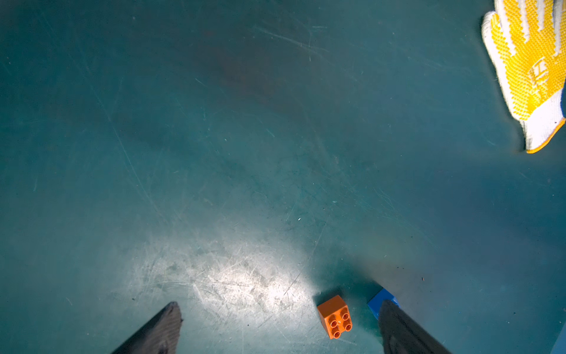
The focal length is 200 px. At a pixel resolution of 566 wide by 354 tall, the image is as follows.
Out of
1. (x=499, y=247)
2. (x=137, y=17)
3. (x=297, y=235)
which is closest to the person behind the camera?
(x=137, y=17)

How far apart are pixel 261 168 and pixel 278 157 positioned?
20 millimetres

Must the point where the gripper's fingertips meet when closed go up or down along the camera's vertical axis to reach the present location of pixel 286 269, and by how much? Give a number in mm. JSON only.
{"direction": "down", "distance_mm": 36}

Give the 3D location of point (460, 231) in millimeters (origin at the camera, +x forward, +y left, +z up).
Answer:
(292, -266, -62)

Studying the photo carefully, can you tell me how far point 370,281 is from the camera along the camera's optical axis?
0.26 m

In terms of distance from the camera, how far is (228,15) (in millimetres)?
163

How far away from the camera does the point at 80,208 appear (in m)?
0.16

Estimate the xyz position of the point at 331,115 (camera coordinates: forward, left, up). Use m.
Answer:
(0.204, -0.053, 0.068)

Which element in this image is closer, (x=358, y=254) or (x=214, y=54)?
(x=214, y=54)

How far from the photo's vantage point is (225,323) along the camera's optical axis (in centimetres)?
21.3

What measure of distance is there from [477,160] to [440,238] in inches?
4.44

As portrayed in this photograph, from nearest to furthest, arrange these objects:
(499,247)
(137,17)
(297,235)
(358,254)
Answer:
(137,17) → (297,235) → (358,254) → (499,247)

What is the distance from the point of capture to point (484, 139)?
27.1 cm

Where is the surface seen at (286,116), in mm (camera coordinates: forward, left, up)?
(191, -6, 63)

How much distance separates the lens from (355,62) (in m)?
0.20

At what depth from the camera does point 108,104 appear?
152 millimetres

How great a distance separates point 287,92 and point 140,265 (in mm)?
201

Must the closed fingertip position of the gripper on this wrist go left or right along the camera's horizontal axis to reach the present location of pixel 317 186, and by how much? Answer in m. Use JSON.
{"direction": "right", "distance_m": 0.040}

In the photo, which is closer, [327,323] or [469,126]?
[327,323]

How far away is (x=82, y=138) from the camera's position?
0.15 meters

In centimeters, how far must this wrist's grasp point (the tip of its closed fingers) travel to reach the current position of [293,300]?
15.6

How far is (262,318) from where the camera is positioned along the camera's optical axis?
0.23 meters

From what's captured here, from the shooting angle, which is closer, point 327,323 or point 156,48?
point 156,48

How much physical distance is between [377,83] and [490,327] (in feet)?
1.58

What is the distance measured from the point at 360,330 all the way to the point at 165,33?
1.240 ft

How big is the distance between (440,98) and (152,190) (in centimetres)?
32.7

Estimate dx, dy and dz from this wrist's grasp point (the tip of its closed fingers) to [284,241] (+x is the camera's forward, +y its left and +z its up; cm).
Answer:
(11.9, -0.4, -0.6)
